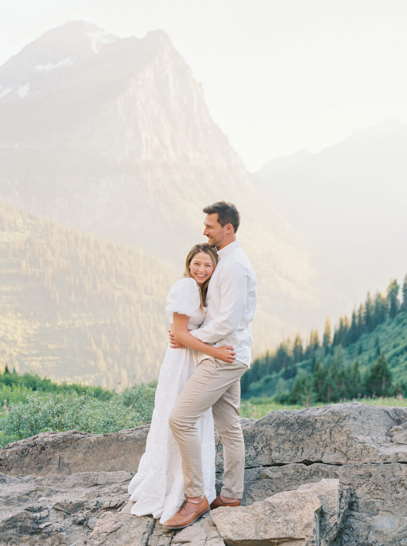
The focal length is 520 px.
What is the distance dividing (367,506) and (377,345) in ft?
92.3

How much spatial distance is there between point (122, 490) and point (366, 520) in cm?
277

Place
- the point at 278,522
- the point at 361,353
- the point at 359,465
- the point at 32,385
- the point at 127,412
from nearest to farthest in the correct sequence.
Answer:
the point at 278,522, the point at 359,465, the point at 127,412, the point at 32,385, the point at 361,353

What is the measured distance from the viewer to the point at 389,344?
1237 inches

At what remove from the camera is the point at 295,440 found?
6465 millimetres

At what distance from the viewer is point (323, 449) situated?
624 cm

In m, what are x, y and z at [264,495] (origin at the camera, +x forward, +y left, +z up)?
(5.98, -0.70, -2.57)

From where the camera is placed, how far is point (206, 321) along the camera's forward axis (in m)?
5.20

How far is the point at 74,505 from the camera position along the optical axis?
597 centimetres

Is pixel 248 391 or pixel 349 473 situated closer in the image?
pixel 349 473

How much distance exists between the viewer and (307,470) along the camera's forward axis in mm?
6195

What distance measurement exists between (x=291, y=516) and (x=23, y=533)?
2.91 meters

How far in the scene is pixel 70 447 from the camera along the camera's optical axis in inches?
315

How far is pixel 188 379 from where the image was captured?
5.18 meters

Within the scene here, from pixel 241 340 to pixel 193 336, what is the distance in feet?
1.57

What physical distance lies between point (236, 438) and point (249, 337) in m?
1.07

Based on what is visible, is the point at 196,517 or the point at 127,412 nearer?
the point at 196,517

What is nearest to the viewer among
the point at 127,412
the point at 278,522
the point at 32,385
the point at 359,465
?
the point at 278,522

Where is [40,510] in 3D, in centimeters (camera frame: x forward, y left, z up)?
(582, 183, -266)

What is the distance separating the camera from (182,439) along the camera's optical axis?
4.96 m

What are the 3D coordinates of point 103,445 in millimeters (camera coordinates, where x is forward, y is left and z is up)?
(7914, 1528, -2637)

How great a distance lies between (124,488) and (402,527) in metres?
3.10

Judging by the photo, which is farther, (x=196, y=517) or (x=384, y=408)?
(x=384, y=408)
